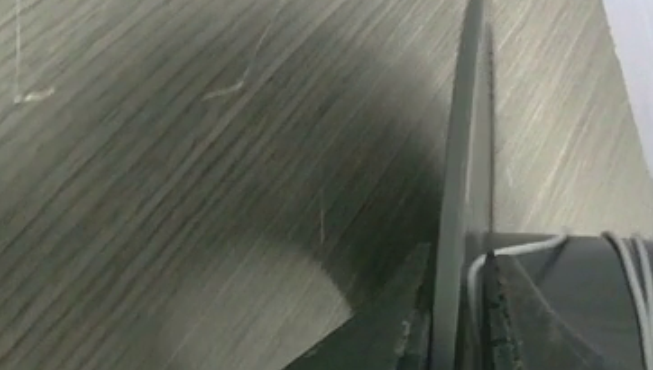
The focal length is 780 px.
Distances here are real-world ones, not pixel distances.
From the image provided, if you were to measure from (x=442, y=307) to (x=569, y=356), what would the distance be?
2.3 centimetres

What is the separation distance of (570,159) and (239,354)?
21.6 cm

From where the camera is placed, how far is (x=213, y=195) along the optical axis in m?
0.195

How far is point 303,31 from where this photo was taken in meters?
0.218

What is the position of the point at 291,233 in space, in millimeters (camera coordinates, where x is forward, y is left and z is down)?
(215, 8, 13)

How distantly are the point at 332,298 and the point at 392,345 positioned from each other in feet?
0.434

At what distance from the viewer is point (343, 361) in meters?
0.092

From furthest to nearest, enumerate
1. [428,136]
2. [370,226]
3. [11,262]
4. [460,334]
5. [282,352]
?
[428,136] > [370,226] > [282,352] > [11,262] > [460,334]

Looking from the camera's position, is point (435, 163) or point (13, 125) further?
point (435, 163)

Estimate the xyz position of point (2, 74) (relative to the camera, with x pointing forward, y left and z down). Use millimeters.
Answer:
(157, 59, -20)

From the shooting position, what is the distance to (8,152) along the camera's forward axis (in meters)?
0.158

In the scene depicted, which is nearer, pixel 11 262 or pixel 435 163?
pixel 11 262

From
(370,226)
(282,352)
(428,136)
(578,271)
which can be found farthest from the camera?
(428,136)

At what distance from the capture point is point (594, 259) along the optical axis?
18.6 centimetres

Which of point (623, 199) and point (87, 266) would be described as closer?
point (87, 266)

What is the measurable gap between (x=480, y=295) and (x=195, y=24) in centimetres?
9.8

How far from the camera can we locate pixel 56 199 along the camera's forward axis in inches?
6.50

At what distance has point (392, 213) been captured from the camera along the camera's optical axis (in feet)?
0.821

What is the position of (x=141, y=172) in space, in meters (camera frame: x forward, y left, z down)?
(0.180, 0.039, -0.003)

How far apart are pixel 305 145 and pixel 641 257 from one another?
9.5cm

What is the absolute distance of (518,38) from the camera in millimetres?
317

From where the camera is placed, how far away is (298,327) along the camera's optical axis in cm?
21.8

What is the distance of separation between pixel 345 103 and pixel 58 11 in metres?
0.090
